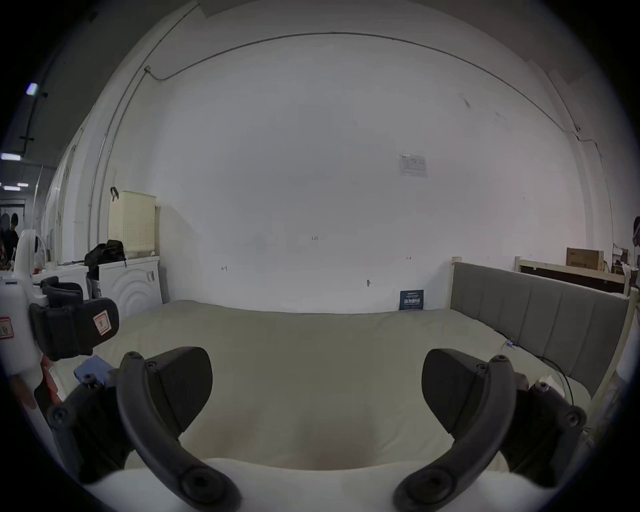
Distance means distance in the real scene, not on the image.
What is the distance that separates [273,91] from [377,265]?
1.534 m

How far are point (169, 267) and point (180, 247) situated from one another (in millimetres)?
216

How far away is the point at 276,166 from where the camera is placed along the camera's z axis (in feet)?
3.736

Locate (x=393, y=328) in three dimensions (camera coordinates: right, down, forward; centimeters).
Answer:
(36.4, 35.8, 85.3)

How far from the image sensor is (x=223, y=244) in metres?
1.193

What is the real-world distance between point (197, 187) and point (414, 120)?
1.707 metres

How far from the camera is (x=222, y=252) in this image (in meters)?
1.197

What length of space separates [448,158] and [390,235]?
783mm

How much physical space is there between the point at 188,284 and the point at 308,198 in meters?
1.116

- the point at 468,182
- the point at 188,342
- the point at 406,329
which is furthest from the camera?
the point at 468,182

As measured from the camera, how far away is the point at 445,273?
44.38 inches

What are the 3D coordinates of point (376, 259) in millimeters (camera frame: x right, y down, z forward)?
(352, 22, 1151)

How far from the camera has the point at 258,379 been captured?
1.617 ft

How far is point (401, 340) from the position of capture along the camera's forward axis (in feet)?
2.352

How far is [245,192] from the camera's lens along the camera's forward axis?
1.160 meters

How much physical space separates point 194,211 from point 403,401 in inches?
62.92

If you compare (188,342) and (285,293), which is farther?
(285,293)

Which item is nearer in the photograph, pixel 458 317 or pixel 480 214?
pixel 458 317

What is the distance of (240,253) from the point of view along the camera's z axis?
46.82 inches

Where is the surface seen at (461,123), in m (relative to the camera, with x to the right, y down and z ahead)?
(1.198, -1.123, 1.034)

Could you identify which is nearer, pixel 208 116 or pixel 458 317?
pixel 458 317

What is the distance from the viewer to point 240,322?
0.927 m

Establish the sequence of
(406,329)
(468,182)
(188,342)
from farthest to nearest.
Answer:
(468,182)
(406,329)
(188,342)
